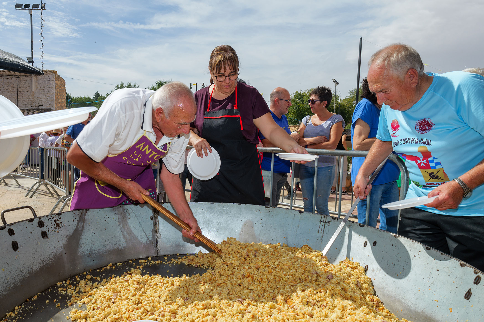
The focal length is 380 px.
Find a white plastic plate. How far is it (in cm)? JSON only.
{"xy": [409, 203], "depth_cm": 144.7}
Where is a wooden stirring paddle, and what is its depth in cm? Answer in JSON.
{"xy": [181, 222], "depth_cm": 181.2}
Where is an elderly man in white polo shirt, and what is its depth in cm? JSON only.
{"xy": [135, 149], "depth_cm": 186.3}
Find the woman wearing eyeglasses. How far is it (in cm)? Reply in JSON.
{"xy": [233, 133], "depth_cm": 220.7}
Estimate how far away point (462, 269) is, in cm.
134.9
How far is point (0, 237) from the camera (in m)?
1.426
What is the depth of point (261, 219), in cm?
199.1
